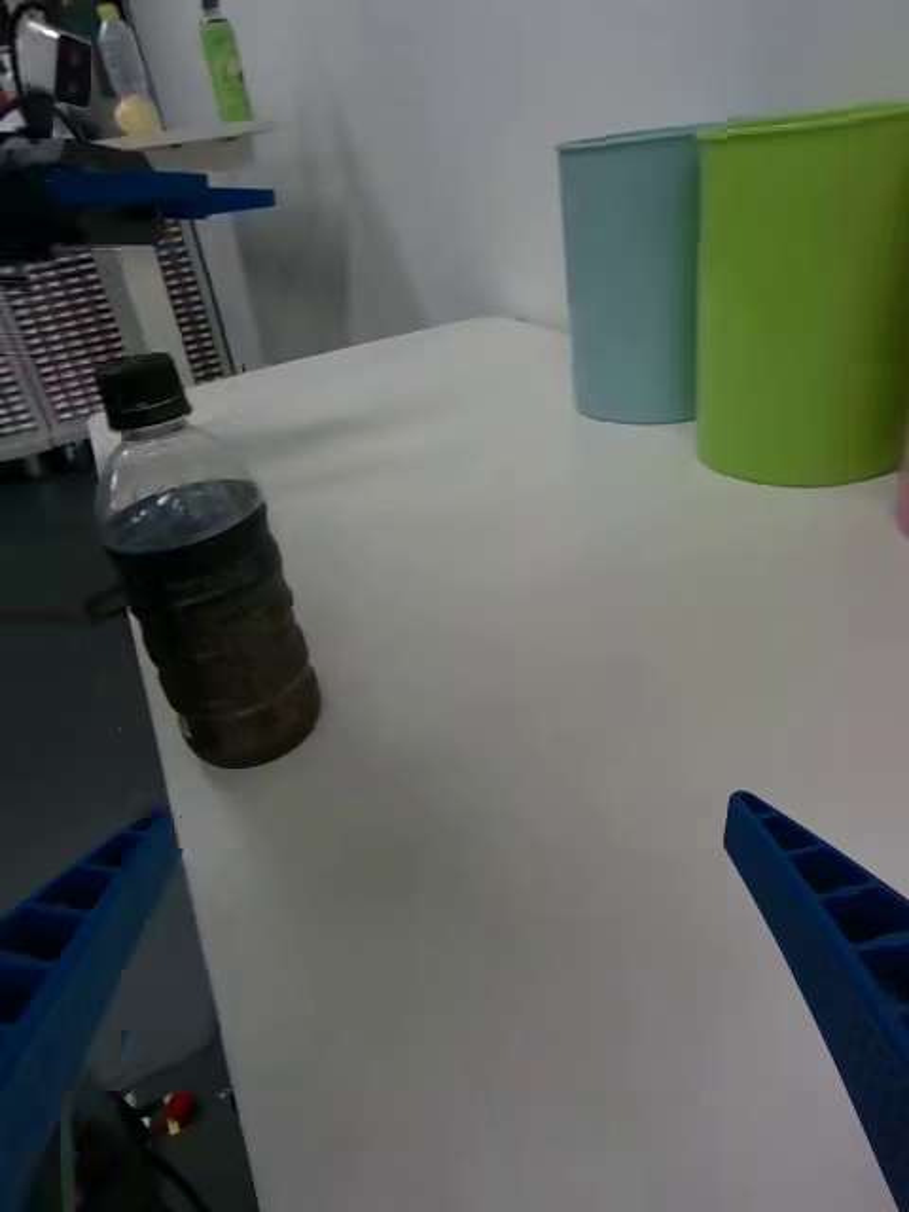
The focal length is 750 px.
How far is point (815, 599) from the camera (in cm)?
40.0
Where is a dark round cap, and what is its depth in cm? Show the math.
Location: (139, 391)
Opposite edges: (104, 401), (178, 379)
Size in the image = sqrt((178 - 104)^2 + (401 - 379)^2) = 77 px
Actual size ≈ 2.8 cm
Distance = focal length * actual size / size in the image = 750 * 2.8 / 77 = 27.3 cm
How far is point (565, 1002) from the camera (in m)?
0.236
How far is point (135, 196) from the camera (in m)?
0.515
